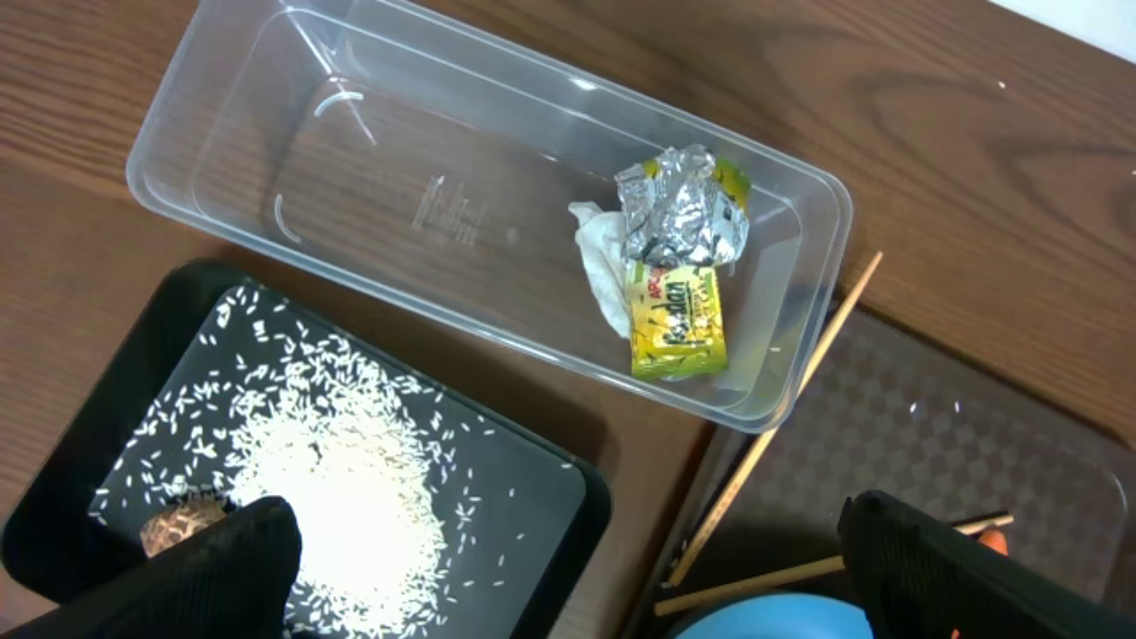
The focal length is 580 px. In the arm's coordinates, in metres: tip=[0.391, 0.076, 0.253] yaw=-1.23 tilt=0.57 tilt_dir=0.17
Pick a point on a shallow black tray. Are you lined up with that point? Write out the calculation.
Shallow black tray: at (64, 552)
Where the gripper would land: (523, 422)
Error right in the picture ≈ -0.249 m
Error up in the picture ≈ -0.072 m
Picture right, in the arm's axes = (cos(yaw), sin(yaw)) = (cos(-1.23), sin(-1.23)) = (0.334, -0.942)
Picture up, in the arm's axes = (-sin(yaw), cos(yaw)) = (0.942, 0.334)
Move = error right × picture right + error up × picture up = -0.249 × (0.334, -0.942) + (-0.072) × (0.942, 0.334) = (-0.151, 0.211) m
Goal = tip + move = (0.391, 0.076) + (-0.151, 0.211) = (0.240, 0.287) m
Length of the move = √((-0.151)² + 0.211²) = 0.259 m
Lined up (within 0.02 m)? 0.259 ≥ 0.02, so no
